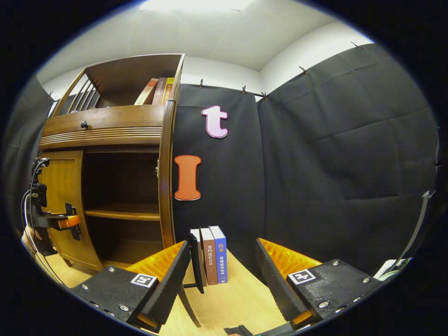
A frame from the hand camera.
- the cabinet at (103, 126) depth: 34 centimeters
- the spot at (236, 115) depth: 120 centimeters
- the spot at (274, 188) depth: 103 centimeters
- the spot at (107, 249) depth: 52 centimeters
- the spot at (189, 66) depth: 180 centimeters
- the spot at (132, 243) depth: 67 centimeters
